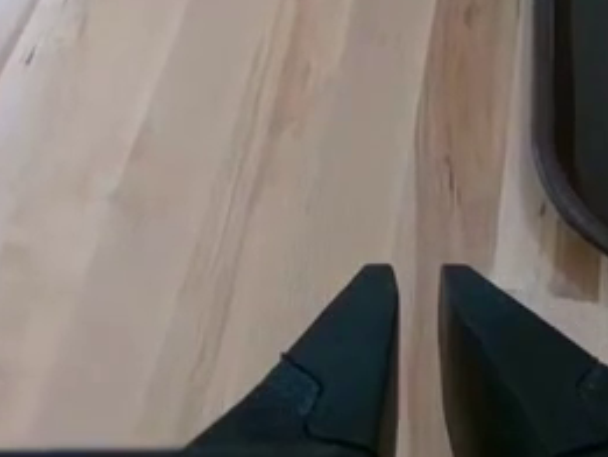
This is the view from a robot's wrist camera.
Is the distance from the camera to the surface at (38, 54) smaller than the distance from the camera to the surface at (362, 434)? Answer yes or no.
No.

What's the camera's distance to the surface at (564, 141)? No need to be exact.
328mm.

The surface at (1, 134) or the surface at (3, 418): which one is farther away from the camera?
The surface at (1, 134).

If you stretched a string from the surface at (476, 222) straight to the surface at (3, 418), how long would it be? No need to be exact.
211mm.

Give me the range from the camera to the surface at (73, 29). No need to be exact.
411mm.

